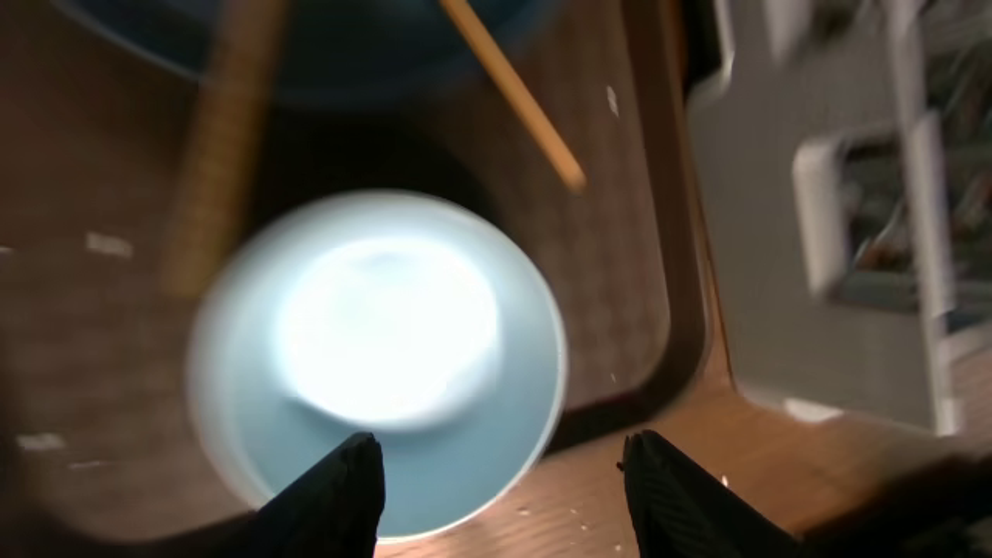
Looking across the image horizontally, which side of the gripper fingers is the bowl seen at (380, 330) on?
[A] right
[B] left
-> B
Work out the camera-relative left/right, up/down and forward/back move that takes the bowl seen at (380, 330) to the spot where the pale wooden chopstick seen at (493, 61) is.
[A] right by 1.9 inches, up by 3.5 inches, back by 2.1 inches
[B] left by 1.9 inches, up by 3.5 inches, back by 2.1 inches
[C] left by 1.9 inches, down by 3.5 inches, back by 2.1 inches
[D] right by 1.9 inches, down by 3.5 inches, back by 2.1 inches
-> A
